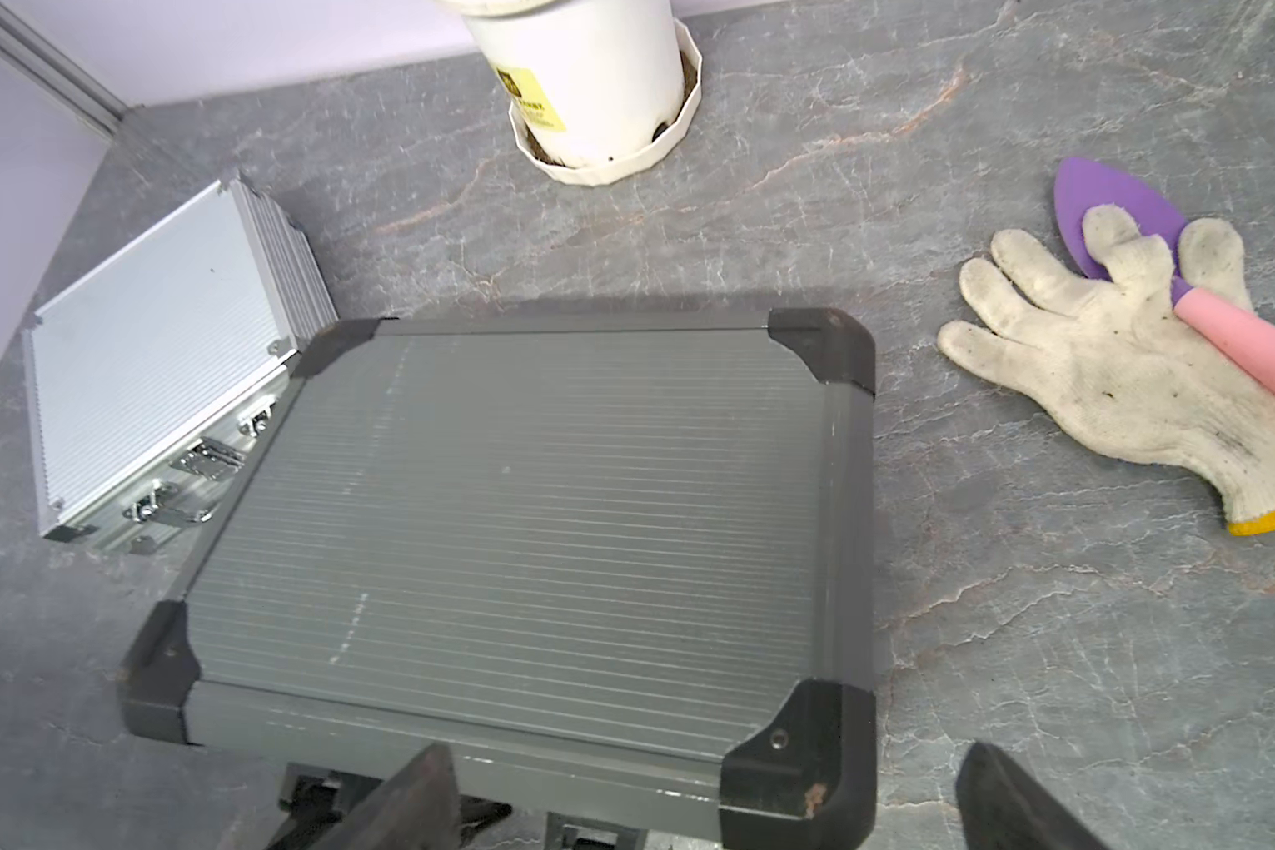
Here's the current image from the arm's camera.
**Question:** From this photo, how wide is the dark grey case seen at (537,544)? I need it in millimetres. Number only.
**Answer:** 216

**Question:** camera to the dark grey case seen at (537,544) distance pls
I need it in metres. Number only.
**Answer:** 0.251

